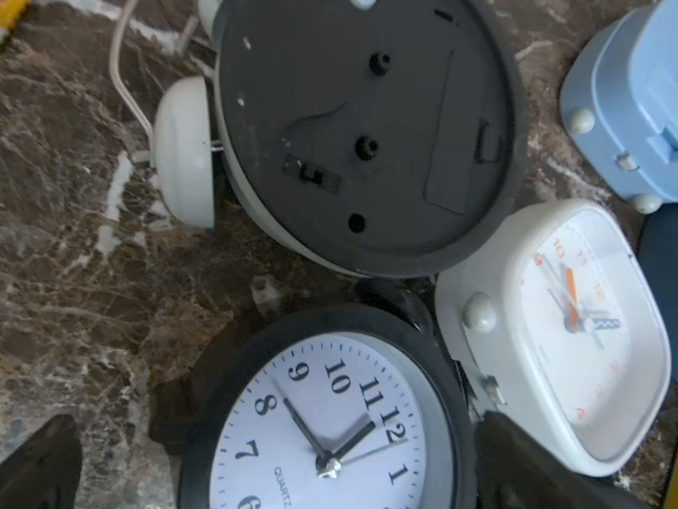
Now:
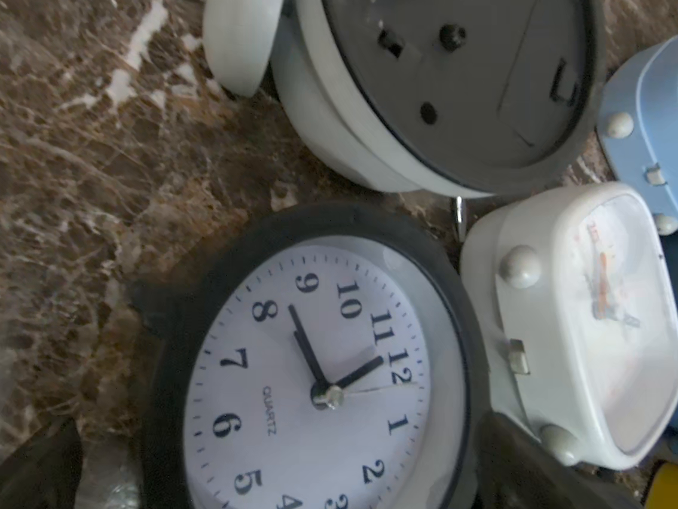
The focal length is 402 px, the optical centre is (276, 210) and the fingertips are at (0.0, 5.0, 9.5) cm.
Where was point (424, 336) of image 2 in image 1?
[412, 391]
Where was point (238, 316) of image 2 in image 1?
[244, 415]
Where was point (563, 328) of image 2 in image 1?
[524, 365]
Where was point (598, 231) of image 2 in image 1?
[562, 246]
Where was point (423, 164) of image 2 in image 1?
[357, 272]
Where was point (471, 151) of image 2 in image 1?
[402, 243]
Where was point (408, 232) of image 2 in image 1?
[375, 318]
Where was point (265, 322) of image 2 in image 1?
[268, 414]
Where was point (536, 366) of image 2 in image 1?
[510, 398]
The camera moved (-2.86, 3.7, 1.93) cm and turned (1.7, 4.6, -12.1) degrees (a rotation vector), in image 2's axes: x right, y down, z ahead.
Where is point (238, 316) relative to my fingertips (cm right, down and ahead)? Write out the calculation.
Same point in image 1: (244, 415)
Lens distortion: small, but non-square pixels can throw off triangulation
Estimated depth ~ 10.2 cm
Right of the camera ~ -1.0 cm
Down from the camera ~ 2.5 cm
From the fingertips = (right, down, depth) - fingertips = (-1.0, 2.5, 10.2) - (0.0, 5.0, 9.5) = (-1.0, -2.5, 0.7) cm
Would the fingertips close on that exact spot? no
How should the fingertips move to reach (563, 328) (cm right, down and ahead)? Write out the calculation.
Same point in image 1: (524, 365)
Lens distortion: small
Corrected for the turn = (524, 365) rotated by (-1.7, -4.6, 12.1) degrees = (447, 416)
Parallax in x = 447 - 563 = -116 px
Pixels from centre = 447 - 276 = 171 px
Depth = (focal length * move right - pixels from centre * move ahead) / parallax = (402 * (-2.86) - 171 * 1.93) / (-116) = (-1149.72 - 330.03) / (-116) = -1479.75 / (-116) = 12.8 cm
Right of the camera ~ 9.2 cm
Down from the camera ~ 3.5 cm
From the fingertips = (right, down, depth) - fingertips = (9.2, 3.5, 12.8) - (0.0, 5.0, 9.5) = (9.2, -1.5, 3.3) cm
Would the fingertips close on that exact spot? no
